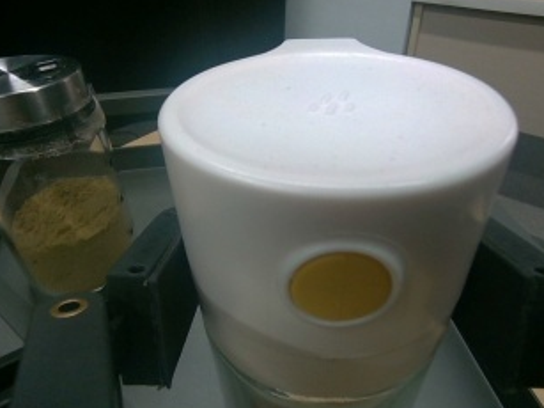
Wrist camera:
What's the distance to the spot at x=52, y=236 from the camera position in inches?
The depth is 6.3 in.
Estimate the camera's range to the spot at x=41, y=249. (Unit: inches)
6.4 in, roughly.
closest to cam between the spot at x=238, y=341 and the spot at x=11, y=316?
The spot at x=238, y=341 is closest.
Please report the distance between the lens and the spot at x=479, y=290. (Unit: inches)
It's roughly 2.9 in from the lens.
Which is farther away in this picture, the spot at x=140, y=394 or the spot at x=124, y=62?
That's the spot at x=124, y=62.
